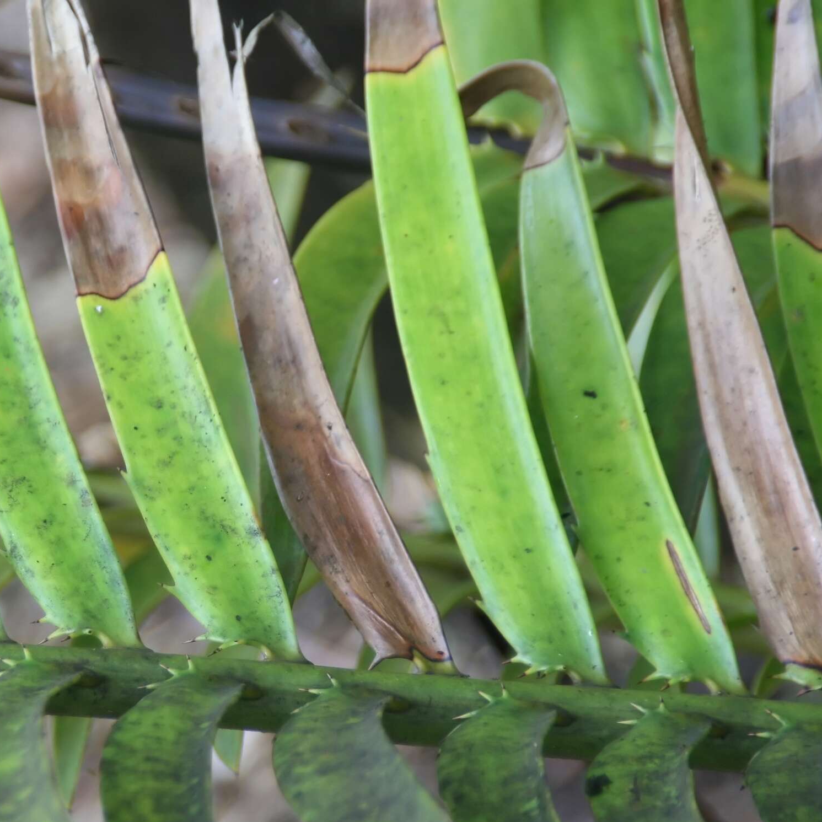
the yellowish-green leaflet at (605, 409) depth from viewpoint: 0.321 m
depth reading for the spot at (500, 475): 0.308 m
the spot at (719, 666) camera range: 0.311 m
